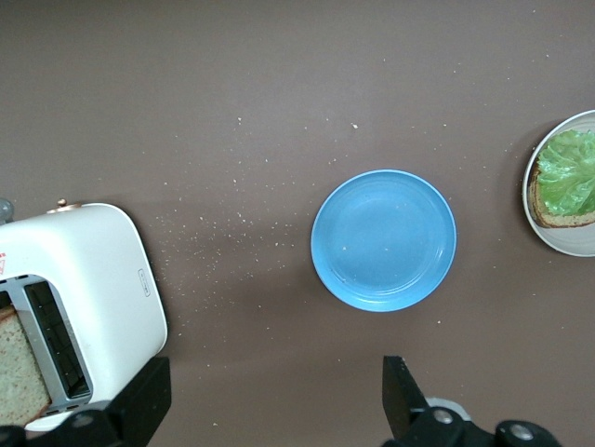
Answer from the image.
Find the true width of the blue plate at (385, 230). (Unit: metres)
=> Probably around 0.198 m.
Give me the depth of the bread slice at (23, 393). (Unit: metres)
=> 0.349 m or so.
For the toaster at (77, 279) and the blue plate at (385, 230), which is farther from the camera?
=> Farther: the blue plate
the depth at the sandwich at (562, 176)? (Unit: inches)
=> It's 18.2 in away.
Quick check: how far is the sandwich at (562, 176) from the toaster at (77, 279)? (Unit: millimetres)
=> Roughly 583 mm.
